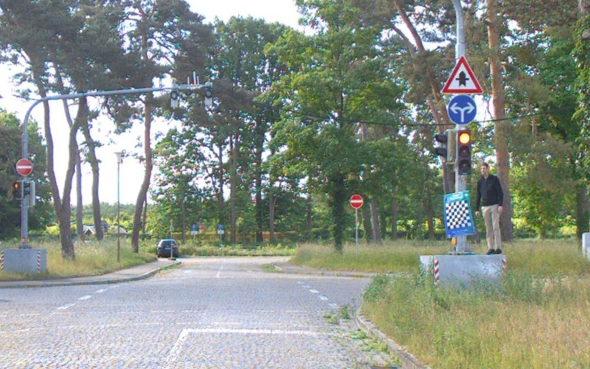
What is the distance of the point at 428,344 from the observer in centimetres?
1288

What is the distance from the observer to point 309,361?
12575mm

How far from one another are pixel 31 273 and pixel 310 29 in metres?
21.8

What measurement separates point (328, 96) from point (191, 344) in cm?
3737

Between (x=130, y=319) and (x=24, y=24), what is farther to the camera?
(x=24, y=24)

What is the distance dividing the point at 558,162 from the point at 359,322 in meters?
27.2

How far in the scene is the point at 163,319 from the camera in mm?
18505

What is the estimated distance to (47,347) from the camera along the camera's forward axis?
1420cm

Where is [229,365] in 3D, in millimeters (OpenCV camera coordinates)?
(-794, 2069, 11743)

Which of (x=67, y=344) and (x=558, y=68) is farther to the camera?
(x=558, y=68)

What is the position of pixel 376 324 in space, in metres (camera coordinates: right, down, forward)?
(1.37, 2.27, 16.73)

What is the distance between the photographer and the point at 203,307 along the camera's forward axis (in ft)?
70.7

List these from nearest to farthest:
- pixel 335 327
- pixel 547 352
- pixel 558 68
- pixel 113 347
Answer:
1. pixel 547 352
2. pixel 113 347
3. pixel 335 327
4. pixel 558 68

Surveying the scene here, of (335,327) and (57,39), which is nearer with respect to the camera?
(335,327)

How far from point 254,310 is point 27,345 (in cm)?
667

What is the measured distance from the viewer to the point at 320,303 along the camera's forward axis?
912 inches

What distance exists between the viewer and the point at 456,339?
11.4 m

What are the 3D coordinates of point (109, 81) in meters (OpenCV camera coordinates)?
(-7.70, -4.06, 40.81)

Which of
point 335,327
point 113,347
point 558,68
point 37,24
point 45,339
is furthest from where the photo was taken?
point 558,68

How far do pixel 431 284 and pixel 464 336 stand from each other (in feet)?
22.1

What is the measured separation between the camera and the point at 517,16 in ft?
85.6

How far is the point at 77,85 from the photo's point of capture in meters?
39.0

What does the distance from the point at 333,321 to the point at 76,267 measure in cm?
2482
